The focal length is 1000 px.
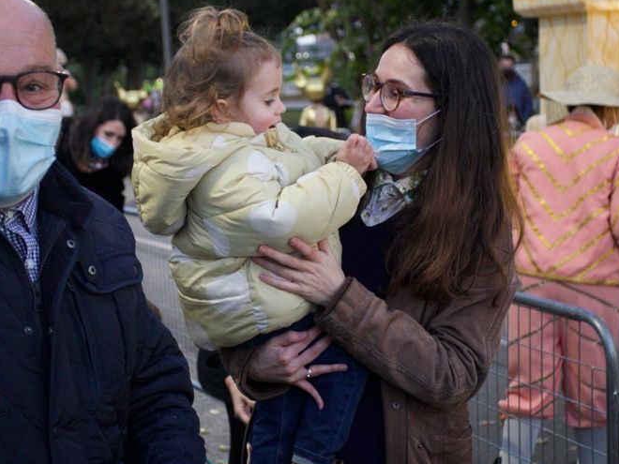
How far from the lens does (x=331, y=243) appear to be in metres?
2.45

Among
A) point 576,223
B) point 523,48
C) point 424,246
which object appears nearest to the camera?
point 424,246

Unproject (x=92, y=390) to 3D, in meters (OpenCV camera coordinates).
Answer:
(-0.42, 0.31, 1.90)

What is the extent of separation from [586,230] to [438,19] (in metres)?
2.17

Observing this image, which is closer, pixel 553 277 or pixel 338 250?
pixel 338 250

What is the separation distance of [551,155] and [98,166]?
2.29 m

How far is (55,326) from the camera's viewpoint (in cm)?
185

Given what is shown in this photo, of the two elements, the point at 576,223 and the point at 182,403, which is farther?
the point at 576,223

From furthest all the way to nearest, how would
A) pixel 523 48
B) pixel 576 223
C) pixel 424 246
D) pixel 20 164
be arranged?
pixel 523 48 > pixel 576 223 > pixel 424 246 > pixel 20 164

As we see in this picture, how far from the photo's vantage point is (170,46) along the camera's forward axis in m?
28.3

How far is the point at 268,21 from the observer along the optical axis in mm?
33938

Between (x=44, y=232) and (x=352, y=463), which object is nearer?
(x=44, y=232)

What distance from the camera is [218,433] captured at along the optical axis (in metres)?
5.96

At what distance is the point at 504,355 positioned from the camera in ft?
15.0

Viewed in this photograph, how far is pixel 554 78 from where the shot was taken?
8.17m

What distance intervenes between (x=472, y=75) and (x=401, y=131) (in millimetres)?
223

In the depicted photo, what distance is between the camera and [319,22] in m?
24.0

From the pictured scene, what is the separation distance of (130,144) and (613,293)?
2611mm

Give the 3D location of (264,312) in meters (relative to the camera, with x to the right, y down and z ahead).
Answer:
(-0.11, 0.19, 2.34)

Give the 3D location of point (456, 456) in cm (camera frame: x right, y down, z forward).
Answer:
(36, 55, 244)

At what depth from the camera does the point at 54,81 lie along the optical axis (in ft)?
6.63

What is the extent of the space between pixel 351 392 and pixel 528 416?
167cm

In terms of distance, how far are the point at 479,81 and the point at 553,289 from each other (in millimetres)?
2448
